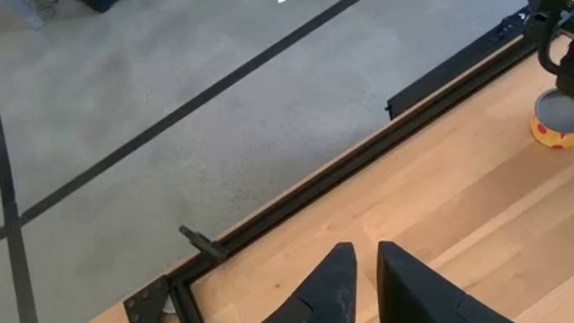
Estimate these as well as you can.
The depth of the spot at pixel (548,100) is 0.47 m.
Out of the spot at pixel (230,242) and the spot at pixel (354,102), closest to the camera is the spot at pixel (230,242).
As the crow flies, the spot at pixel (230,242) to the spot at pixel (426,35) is 1.56 m.
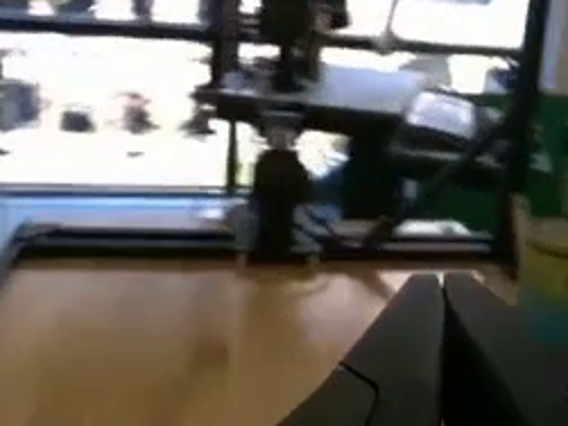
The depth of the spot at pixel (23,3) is 3.35 m.
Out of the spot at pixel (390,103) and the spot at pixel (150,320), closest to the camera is the spot at pixel (150,320).
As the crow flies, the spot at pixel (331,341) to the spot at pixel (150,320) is 0.22 m.
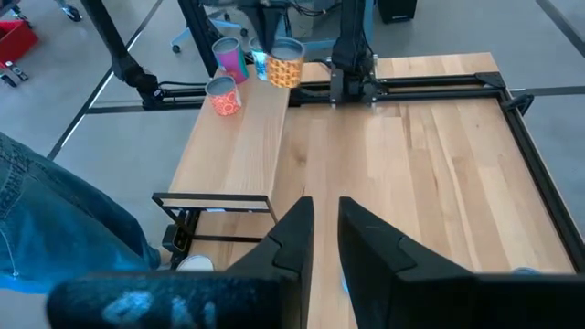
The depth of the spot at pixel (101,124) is 2.35 m.
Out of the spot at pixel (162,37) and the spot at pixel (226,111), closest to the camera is the spot at pixel (226,111).
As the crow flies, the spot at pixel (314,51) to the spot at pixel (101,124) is 1.78 m.
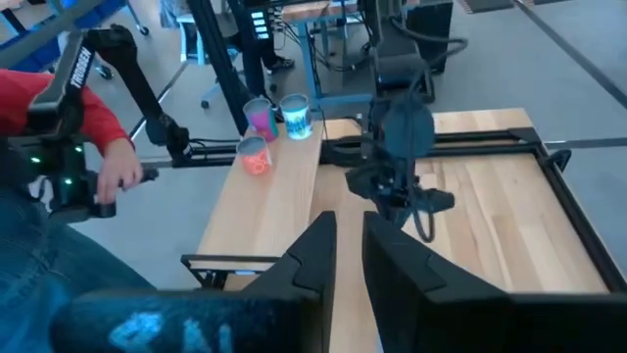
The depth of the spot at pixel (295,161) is 0.70 m.
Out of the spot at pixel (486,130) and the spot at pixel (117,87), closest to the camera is the spot at pixel (486,130).
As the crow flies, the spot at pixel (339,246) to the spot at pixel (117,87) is 3.96 m.
